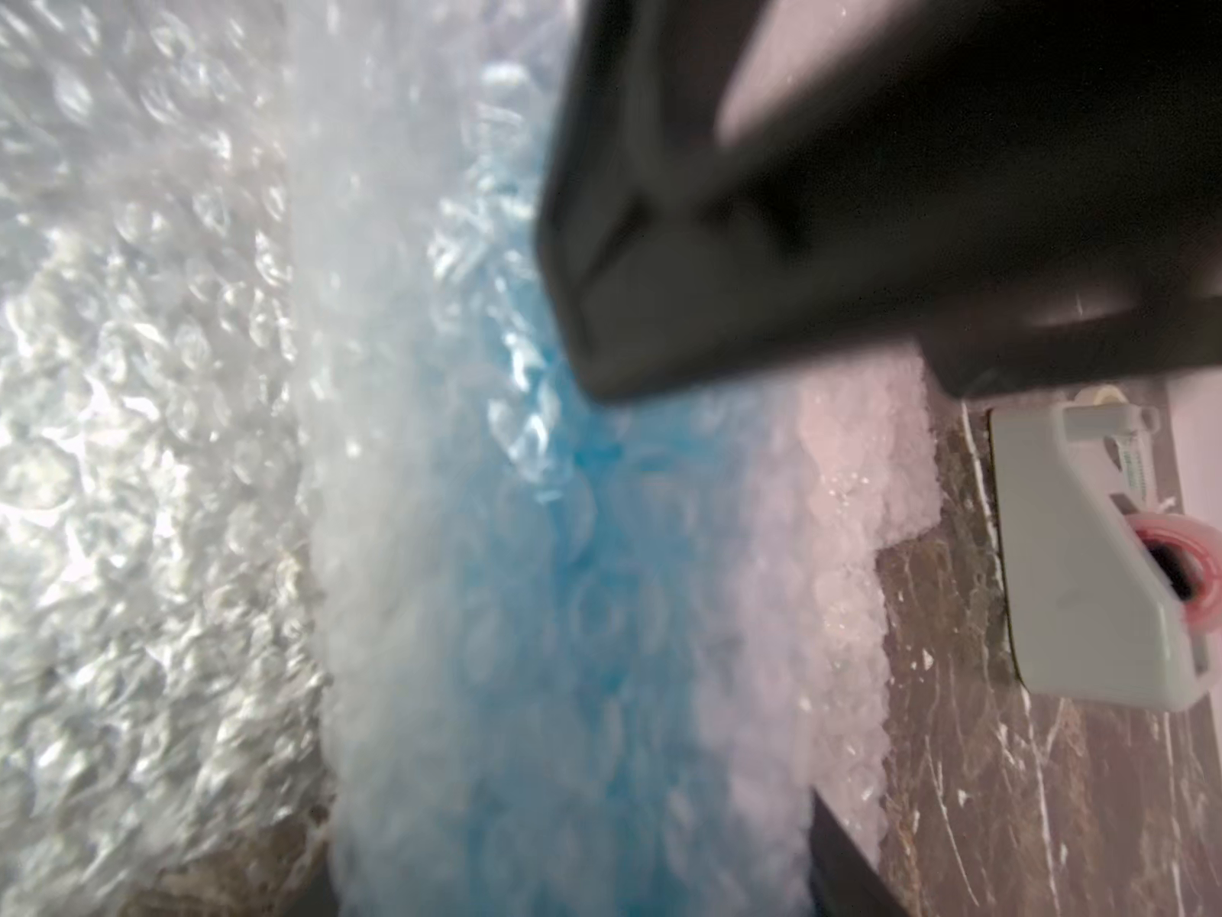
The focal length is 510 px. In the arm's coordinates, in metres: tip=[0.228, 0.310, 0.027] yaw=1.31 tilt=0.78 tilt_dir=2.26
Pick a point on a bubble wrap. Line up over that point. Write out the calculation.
Bubble wrap: at (90, 679)
Going straight down, the gripper lands at: (545, 721)
Offset right in the image: about -0.076 m
Offset up in the image: about 0.017 m
Image right, in the arm's axes = (cos(yaw), sin(yaw)) = (cos(1.31), sin(1.31)) = (0.258, 0.966)
Image up, in the arm's axes = (-sin(yaw), cos(yaw)) = (-0.966, 0.258)
Move = offset right * image right + offset up * image up = -0.076 * (0.258, 0.966) + 0.017 * (-0.966, 0.258) = (-0.036, -0.069) m
Target = tip + move = (0.228, 0.310) + (-0.036, -0.069) = (0.192, 0.241) m
Length of the move = sqrt((-0.036)^2 + (-0.069)^2) = 0.078 m
Already lined up (within 0.02 m)? 0.078 >= 0.02, so no
